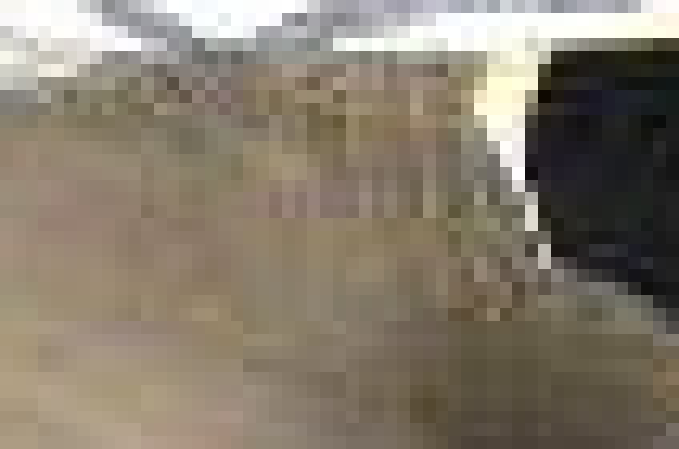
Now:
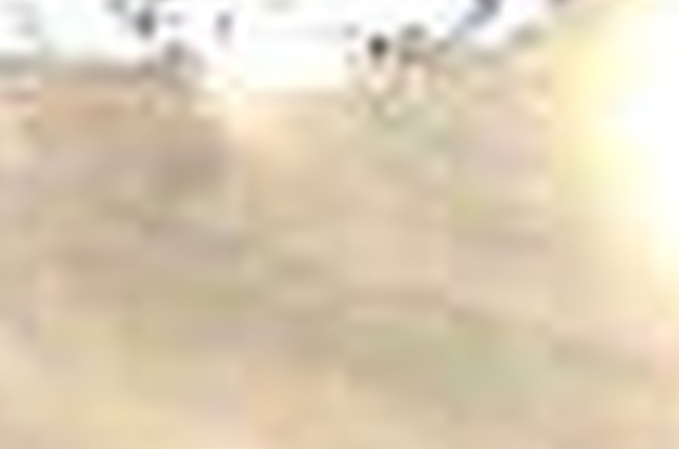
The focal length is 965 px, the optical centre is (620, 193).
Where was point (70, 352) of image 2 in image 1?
out of view
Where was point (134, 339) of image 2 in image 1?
out of view
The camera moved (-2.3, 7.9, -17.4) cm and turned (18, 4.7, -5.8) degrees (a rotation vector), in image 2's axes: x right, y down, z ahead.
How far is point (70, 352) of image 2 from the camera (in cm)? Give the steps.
Match in image 1: out of view, so can't triangulate
Estimated depth ~ 33.4 cm
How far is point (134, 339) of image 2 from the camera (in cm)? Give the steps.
Match in image 1: out of view, so can't triangulate
Estimated depth ~ 32.1 cm
